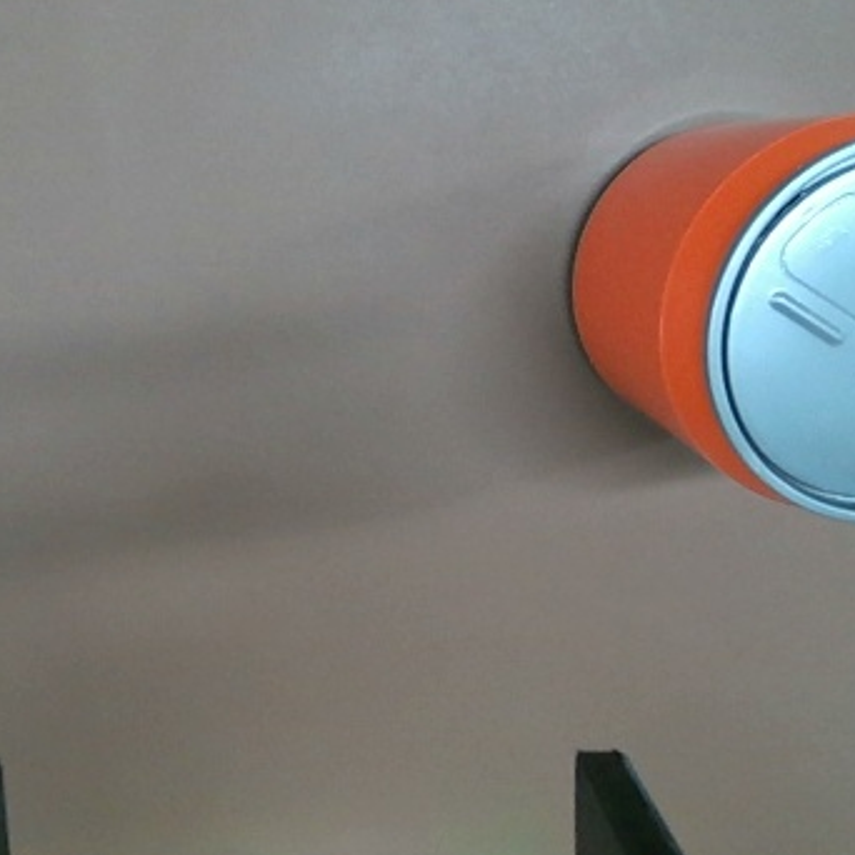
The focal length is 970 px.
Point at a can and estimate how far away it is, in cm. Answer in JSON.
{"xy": [853, 301], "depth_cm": 38.8}
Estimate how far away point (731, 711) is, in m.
0.657
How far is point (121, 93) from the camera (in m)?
0.550
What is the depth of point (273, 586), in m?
0.627
